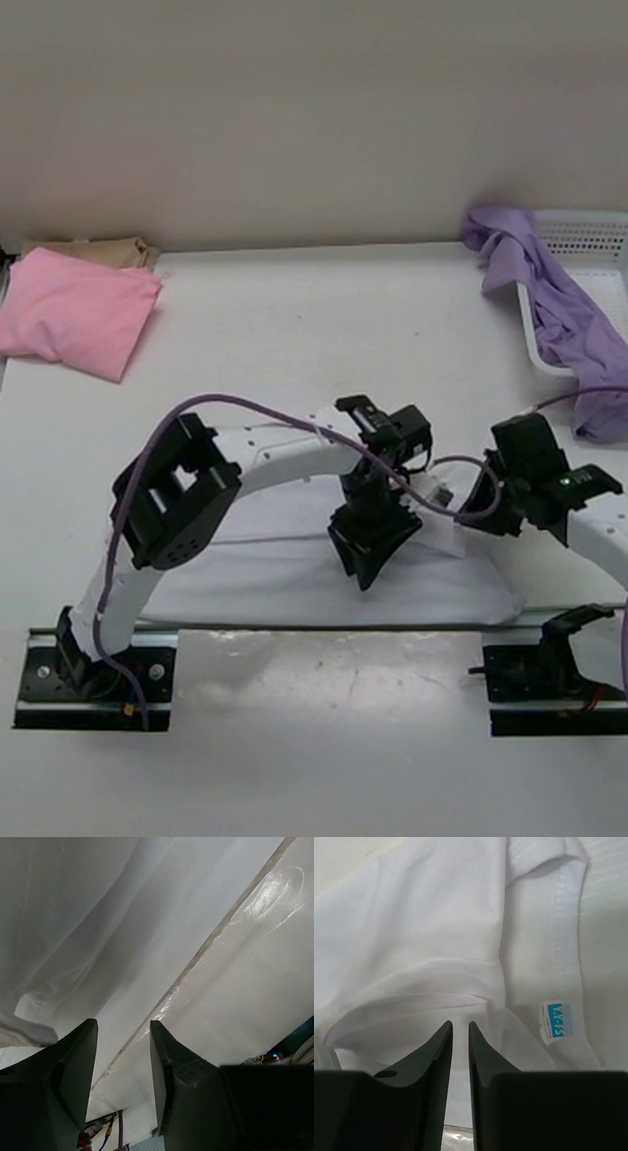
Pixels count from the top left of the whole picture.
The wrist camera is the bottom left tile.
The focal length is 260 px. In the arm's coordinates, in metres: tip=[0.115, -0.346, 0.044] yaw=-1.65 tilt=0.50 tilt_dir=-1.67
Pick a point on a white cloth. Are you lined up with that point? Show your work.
White cloth: pixel (59, 935)
Where the gripper would land: (105, 992)
Error right in the picture ≈ -0.018 m
Error up in the picture ≈ 0.053 m
Picture right, in the arm's axes = (cos(yaw), sin(yaw)) = (cos(-1.65), sin(-1.65)) = (-0.079, -0.997)
Picture up, in the arm's axes = (-sin(yaw), cos(yaw)) = (0.997, -0.079)
Move = error right × picture right + error up × picture up = -0.018 × (-0.079, -0.997) + 0.053 × (0.997, -0.079) = (0.054, 0.014) m
Target = tip + move = (0.115, -0.346) + (0.054, 0.014) = (0.169, -0.332) m
Distance to move = √(0.054² + 0.014²) = 0.056 m
Lined up (within 0.02 m)? 0.056 ≥ 0.02, so no
